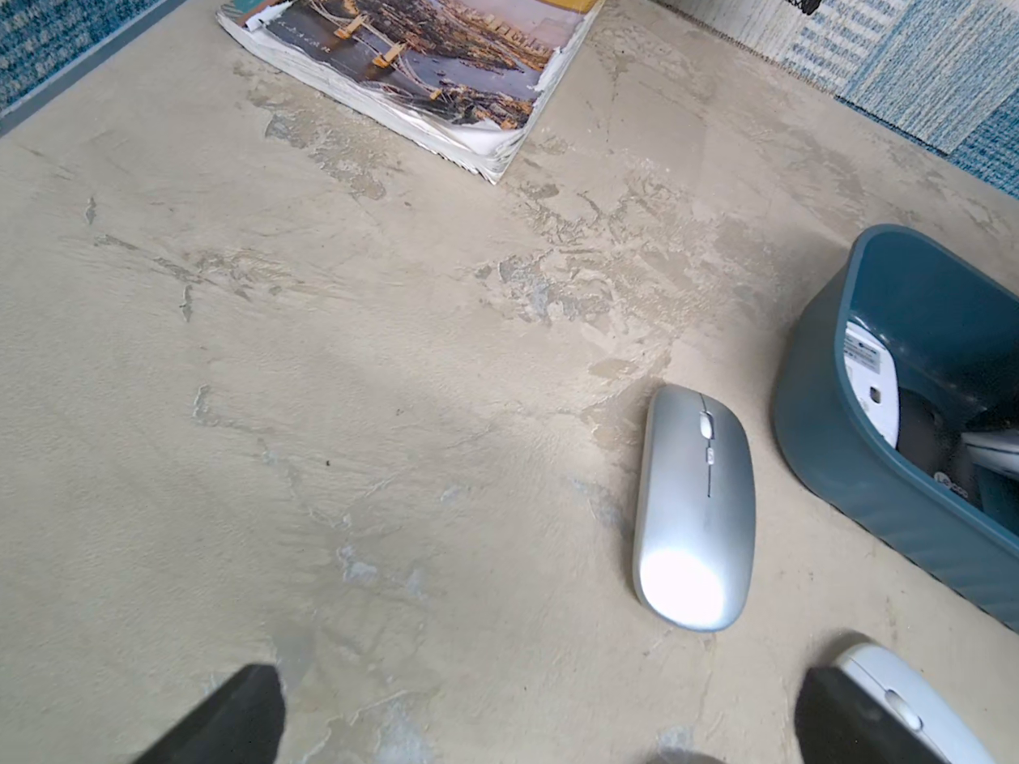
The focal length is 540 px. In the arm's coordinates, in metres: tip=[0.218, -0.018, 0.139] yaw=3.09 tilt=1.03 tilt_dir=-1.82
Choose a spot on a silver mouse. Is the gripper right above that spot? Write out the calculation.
Silver mouse: at (694, 509)
Where the gripper would land: (439, 709)
Gap right in the picture ≈ 0.097 m
Gap up in the picture ≈ 0.071 m
Picture right, in the arm's axes = (cos(yaw), sin(yaw)) = (cos(3.09), sin(3.09)) = (-0.999, 0.052)
Picture up, in the arm's axes = (-sin(yaw), cos(yaw)) = (-0.052, -0.999)
Move = gap right × picture right + gap up × picture up = 0.097 × (-0.999, 0.052) + 0.071 × (-0.052, -0.999) = (-0.101, -0.066) m
New position = tip + move = (0.218, -0.018) + (-0.101, -0.066) = (0.117, -0.084) m
Distance to move = √((-0.101)² + (-0.066)²) = 0.121 m
Lined up (within 0.02 m)? 0.121 ≥ 0.02, so no
